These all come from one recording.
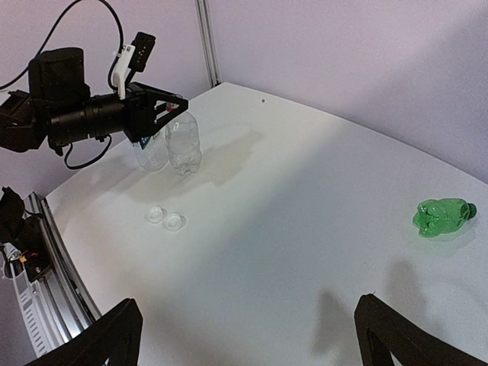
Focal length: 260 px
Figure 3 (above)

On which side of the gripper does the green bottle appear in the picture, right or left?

right

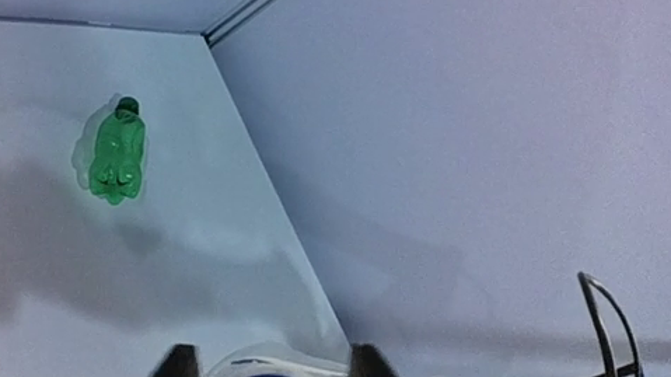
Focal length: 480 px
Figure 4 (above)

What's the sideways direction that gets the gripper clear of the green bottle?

right

